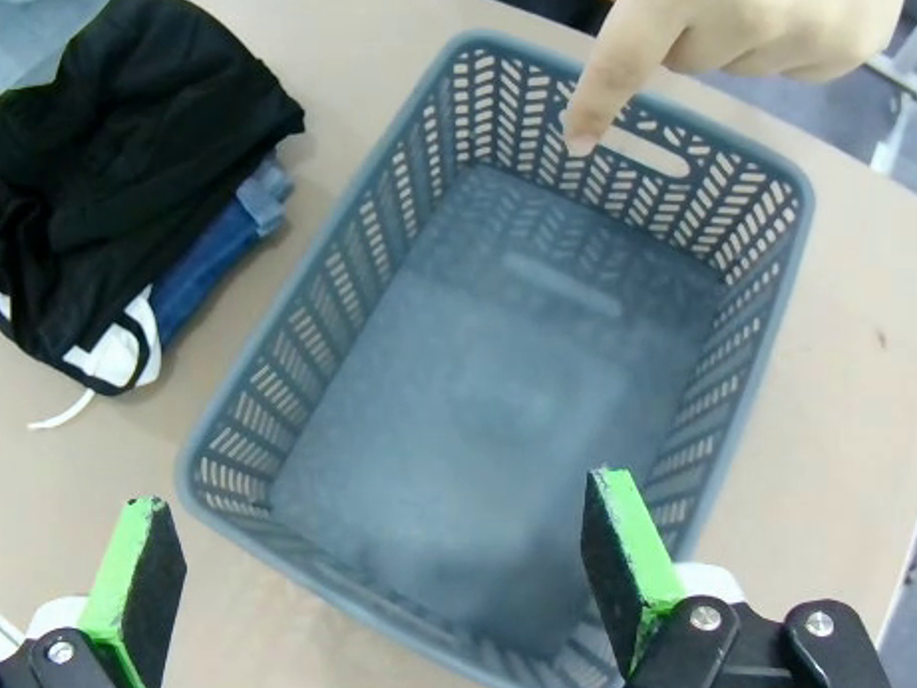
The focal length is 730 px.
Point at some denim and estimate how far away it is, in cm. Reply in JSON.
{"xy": [251, 215], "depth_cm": 46.1}
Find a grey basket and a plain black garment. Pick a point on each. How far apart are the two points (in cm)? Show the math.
Grey basket: at (514, 315), depth ≈ 46.0 cm
Plain black garment: at (76, 189), depth ≈ 43.2 cm
Offset across the image ≈ 29.5 cm
Depth offset = 46.0 - 43.2 = 2.8 cm
Distance = sqrt(offset across the image^2 + depth offset^2) = sqrt(29.5^2 + 2.8^2) = 29.6 cm
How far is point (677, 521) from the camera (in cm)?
31.2
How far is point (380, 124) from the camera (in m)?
0.524
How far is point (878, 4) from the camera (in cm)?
16.9
